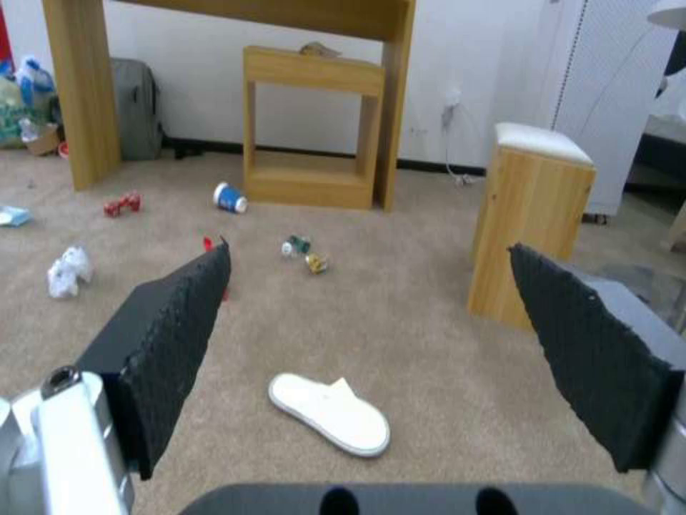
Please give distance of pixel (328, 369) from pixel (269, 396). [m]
roughly 0.151m
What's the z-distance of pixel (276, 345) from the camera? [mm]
It's roughly 863mm from the lens.
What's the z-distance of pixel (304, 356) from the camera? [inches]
Somewhere near 33.2in.
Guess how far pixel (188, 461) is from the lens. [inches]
Depth: 24.1in.
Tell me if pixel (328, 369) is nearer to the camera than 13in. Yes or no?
no
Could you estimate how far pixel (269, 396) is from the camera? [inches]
Approximately 28.8in.
